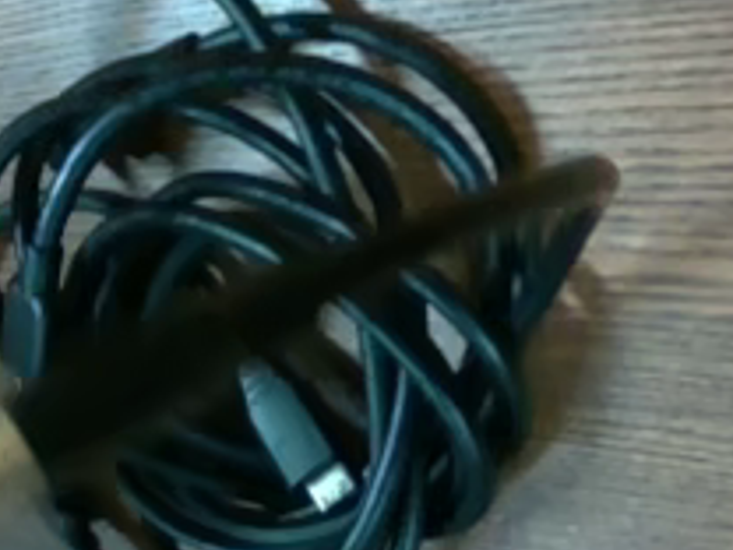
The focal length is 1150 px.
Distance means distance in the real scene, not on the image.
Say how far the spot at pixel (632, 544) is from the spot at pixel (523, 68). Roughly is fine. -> 4 inches.
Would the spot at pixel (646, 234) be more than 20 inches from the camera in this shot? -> Nope.
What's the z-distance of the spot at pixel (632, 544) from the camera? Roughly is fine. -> 8 inches.
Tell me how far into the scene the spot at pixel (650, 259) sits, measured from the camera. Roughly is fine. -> 8 inches.
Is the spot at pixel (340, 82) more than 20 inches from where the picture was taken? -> Nope.
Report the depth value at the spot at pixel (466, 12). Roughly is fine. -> 8 inches.
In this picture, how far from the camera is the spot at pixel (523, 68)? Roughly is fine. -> 8 inches.
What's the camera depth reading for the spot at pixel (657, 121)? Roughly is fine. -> 8 inches.
